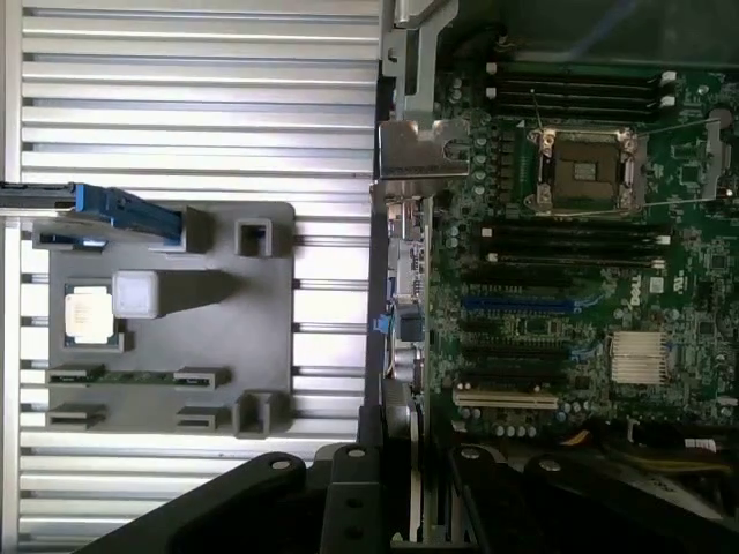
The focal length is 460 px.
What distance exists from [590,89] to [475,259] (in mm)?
174

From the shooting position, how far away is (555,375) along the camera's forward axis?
38.6 cm

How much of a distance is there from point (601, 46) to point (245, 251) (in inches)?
12.91

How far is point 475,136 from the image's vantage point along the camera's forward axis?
0.385 meters

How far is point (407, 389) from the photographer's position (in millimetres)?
146

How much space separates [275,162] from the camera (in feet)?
1.338

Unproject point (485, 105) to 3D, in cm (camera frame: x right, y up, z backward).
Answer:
(9.9, 15.0, -38.3)

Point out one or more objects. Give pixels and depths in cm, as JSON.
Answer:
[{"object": "bench", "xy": [196, 104], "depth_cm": 40.8}]

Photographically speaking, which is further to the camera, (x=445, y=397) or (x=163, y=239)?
(x=445, y=397)

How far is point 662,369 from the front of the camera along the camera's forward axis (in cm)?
38.0

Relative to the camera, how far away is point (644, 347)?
377 mm

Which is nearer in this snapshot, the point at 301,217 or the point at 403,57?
the point at 403,57

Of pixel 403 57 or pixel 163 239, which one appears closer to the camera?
pixel 403 57

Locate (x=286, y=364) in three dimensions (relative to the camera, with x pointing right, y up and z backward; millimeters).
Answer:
(-73, -73, -406)

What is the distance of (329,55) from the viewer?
40.3cm

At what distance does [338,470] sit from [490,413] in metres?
0.317

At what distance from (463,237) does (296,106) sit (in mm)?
189

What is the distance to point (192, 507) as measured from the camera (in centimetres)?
8.4
